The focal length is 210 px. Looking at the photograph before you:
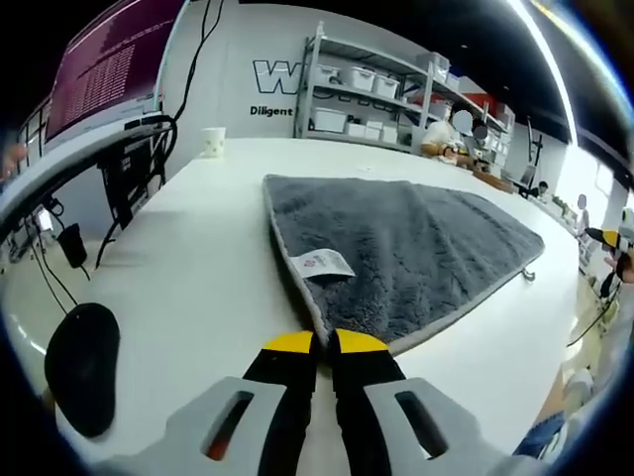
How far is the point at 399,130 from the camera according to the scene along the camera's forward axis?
273.2 cm

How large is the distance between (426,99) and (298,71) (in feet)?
5.482

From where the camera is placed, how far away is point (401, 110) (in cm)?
264.3

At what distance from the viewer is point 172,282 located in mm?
144

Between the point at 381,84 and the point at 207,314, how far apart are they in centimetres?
257.9

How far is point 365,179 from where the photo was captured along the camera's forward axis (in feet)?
1.411

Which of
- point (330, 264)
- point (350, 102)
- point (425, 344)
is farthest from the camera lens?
point (350, 102)

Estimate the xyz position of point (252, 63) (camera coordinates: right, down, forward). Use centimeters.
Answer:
(-82.8, -209.5, 178.1)

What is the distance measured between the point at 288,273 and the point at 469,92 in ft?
16.705

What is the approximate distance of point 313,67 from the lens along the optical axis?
1.538 m

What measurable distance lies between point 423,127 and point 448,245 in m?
2.711

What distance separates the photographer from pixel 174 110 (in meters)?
1.652

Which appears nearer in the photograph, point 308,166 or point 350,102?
point 308,166

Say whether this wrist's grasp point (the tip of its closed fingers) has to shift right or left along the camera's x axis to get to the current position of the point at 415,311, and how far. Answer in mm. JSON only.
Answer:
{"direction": "right", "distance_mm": 77}

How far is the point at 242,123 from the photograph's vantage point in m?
2.189

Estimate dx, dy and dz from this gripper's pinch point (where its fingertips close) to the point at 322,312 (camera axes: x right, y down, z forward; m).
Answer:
(0.004, -0.001, 0.008)

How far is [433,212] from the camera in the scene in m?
0.325

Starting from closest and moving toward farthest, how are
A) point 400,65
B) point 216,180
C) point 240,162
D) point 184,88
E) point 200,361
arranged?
1. point 200,361
2. point 216,180
3. point 240,162
4. point 184,88
5. point 400,65

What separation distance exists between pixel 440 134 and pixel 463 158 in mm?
300

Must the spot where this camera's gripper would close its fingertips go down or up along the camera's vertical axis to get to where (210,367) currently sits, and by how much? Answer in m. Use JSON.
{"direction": "down", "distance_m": 0.028}

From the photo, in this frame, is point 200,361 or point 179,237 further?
point 179,237

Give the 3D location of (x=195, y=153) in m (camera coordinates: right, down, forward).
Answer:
(-1.529, -1.032, 2.086)

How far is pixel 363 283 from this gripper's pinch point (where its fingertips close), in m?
0.056

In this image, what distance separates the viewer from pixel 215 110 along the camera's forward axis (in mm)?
1928

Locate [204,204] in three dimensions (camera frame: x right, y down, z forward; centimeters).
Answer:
(-16.7, -4.7, 26.6)

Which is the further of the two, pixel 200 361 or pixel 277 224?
pixel 277 224

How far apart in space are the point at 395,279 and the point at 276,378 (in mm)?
137
